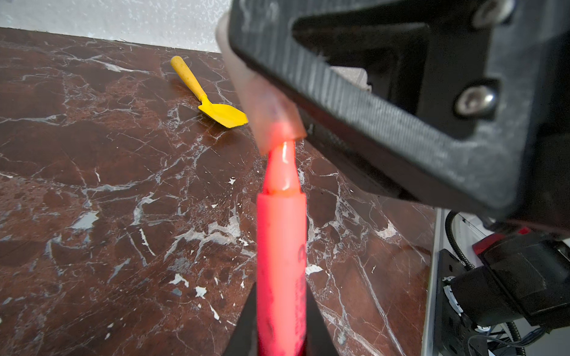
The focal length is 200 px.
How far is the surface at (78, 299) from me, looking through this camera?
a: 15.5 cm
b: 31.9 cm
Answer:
a
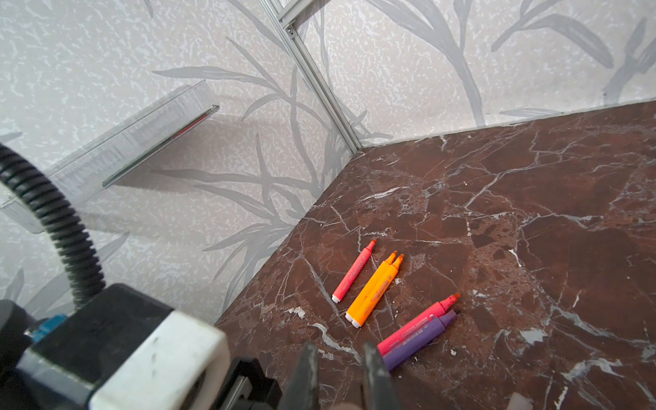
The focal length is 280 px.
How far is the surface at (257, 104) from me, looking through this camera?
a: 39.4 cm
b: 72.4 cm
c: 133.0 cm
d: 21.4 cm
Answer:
b
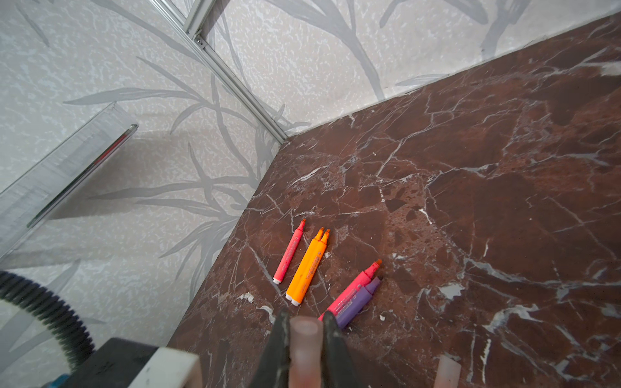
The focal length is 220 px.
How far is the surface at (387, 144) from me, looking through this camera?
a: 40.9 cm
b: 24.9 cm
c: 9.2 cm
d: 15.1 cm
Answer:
a
